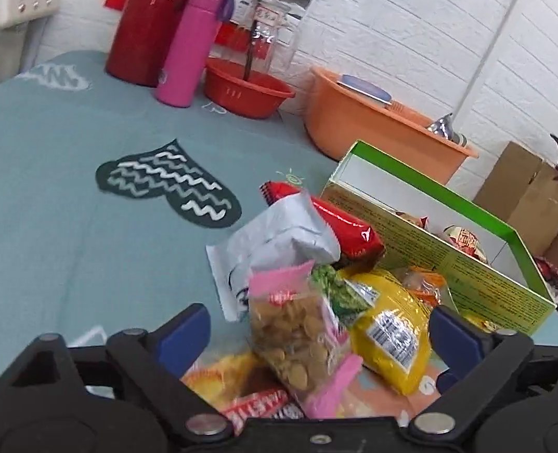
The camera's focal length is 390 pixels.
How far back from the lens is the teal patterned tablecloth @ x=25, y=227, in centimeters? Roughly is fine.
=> Approximately 24 cm.
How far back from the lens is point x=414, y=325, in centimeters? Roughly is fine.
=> Approximately 26 cm.
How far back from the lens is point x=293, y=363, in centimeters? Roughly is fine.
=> Approximately 18 cm.
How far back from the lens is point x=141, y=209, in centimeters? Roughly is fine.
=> Approximately 32 cm.
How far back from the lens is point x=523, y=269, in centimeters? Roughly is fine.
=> Approximately 42 cm.
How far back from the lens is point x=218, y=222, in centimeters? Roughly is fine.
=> Approximately 35 cm.
